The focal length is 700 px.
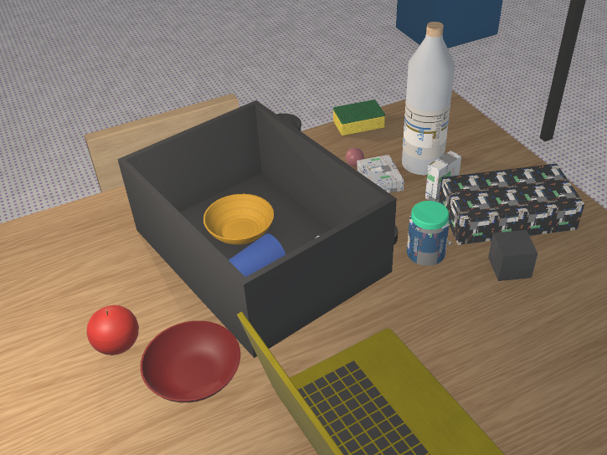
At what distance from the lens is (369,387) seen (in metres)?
1.05

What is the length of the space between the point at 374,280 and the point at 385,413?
275 millimetres

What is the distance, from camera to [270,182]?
1.45 m

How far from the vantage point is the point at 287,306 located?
3.594 feet

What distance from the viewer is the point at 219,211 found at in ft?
4.42

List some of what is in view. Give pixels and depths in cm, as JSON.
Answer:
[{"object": "bowl", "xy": [190, 361], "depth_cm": 110.7}, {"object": "ball", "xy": [354, 156], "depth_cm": 145.2}, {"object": "bottle", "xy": [427, 101], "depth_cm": 133.2}, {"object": "jar", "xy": [428, 232], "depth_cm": 119.1}]

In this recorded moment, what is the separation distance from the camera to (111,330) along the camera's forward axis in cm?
108.1

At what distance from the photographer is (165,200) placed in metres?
1.15

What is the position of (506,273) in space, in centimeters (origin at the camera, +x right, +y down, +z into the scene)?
(35.4, 8.1, 120.4)

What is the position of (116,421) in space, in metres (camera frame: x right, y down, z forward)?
(-0.277, 0.289, 1.035)

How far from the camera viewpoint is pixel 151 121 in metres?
2.57

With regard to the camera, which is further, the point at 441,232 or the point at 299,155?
the point at 299,155

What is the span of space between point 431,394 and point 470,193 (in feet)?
1.40

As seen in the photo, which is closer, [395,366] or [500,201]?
[395,366]

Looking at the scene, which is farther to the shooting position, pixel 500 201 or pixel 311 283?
pixel 500 201

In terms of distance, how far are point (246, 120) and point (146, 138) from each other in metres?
1.31

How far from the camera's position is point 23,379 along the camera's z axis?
43.31 inches

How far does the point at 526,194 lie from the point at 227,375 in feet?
2.11
